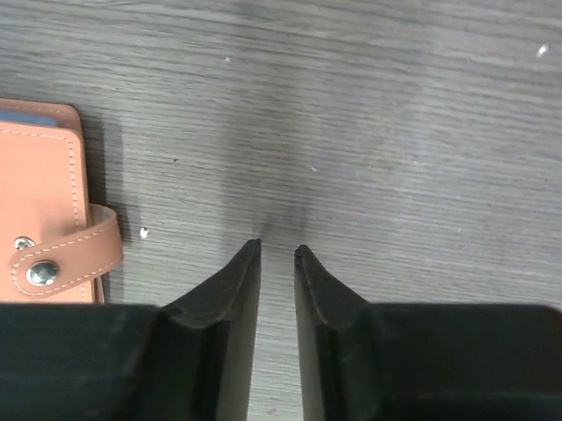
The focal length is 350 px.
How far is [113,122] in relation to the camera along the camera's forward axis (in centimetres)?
13.7

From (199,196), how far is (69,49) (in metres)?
0.073

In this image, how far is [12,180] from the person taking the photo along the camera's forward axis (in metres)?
0.128

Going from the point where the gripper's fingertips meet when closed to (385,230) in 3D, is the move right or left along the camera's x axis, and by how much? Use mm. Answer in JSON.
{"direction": "right", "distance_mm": 48}

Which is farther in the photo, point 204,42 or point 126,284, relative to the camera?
point 126,284

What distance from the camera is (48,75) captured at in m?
0.131

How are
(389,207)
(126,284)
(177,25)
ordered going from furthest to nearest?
(126,284)
(389,207)
(177,25)

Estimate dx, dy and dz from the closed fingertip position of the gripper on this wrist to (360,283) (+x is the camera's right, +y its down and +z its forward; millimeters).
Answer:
(40, 17, 13)

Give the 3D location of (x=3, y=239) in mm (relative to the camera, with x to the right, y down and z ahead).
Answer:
(-113, 12, 138)

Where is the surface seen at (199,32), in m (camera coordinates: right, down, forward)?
(-0.030, -0.064, 0.123)

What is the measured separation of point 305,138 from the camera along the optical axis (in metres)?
0.136

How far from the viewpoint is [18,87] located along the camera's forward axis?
0.435ft

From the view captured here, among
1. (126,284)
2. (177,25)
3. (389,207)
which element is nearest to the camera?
(177,25)

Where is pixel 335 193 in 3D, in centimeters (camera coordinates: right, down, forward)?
(2.3, -0.7, 14.5)

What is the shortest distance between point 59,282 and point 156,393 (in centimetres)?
12.0

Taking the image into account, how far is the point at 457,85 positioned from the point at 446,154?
1.03 inches

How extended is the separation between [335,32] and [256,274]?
0.297ft

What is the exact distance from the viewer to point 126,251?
16.0cm

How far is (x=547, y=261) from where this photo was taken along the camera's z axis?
6.05 inches

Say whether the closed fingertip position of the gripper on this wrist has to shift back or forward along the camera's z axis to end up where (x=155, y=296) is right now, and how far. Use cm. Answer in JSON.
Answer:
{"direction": "forward", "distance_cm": 2.0}

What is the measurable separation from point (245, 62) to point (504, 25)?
92mm

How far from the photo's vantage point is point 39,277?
126 mm

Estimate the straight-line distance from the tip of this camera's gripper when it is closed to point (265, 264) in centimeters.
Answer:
1.4

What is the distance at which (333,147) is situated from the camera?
0.451ft

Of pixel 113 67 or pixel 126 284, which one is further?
pixel 126 284

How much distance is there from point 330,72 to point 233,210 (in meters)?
0.068

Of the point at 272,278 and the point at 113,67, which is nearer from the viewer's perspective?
the point at 113,67
